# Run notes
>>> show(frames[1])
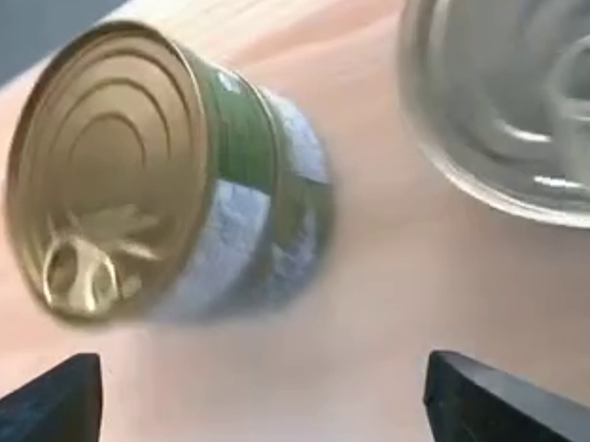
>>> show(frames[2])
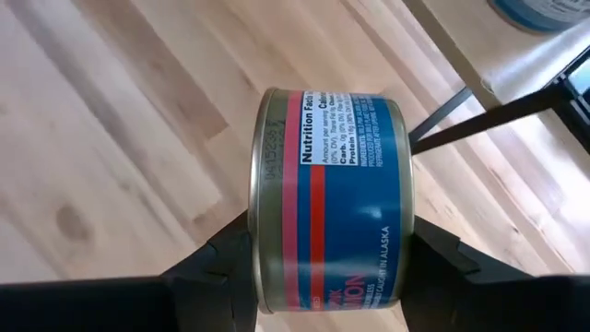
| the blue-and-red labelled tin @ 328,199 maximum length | 6.9 centimeters |
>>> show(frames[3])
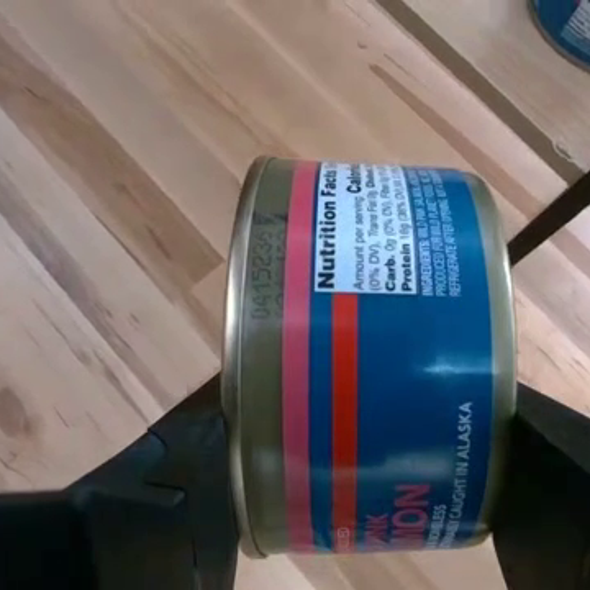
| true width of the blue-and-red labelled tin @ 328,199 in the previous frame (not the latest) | 4.4 centimeters |
